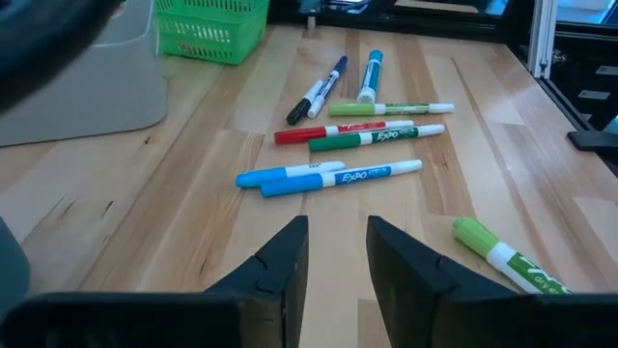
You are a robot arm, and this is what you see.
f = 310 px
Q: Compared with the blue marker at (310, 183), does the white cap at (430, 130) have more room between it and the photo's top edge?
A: no
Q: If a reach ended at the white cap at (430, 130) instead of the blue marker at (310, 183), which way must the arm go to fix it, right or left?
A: left
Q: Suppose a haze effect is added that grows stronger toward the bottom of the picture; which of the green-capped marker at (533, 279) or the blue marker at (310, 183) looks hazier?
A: the green-capped marker
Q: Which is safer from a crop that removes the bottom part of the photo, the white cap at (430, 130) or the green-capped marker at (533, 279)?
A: the white cap
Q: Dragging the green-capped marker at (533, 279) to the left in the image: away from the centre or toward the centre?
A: toward the centre
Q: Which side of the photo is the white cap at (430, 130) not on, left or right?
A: left
